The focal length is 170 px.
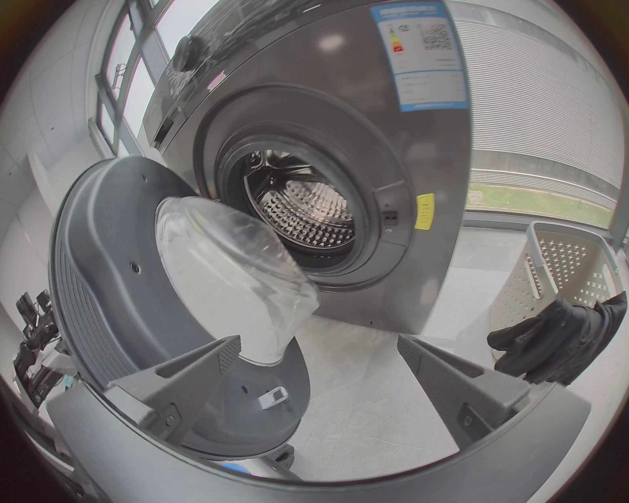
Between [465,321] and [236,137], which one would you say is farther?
[465,321]

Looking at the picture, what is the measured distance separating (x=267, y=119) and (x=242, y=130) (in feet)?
0.159

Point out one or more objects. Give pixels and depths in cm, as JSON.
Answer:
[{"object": "drum", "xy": [302, 209], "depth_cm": 60.7}]

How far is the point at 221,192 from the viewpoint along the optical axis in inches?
12.59

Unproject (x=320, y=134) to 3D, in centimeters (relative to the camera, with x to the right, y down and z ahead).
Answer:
(0.7, -13.6, 17.3)

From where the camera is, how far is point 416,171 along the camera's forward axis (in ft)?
0.523

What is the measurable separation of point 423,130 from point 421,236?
0.459ft

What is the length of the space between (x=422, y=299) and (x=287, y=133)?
386mm

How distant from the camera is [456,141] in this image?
4.63 inches

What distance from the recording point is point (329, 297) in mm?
475

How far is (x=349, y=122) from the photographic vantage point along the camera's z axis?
0.495 ft

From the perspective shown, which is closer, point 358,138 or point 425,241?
point 358,138

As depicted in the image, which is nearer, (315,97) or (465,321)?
(315,97)

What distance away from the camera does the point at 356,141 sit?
16.4 cm

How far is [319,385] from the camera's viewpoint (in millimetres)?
472

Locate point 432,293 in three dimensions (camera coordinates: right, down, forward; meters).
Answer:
(0.236, 0.084, 0.294)

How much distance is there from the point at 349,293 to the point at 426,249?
0.750 feet

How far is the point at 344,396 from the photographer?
0.425m
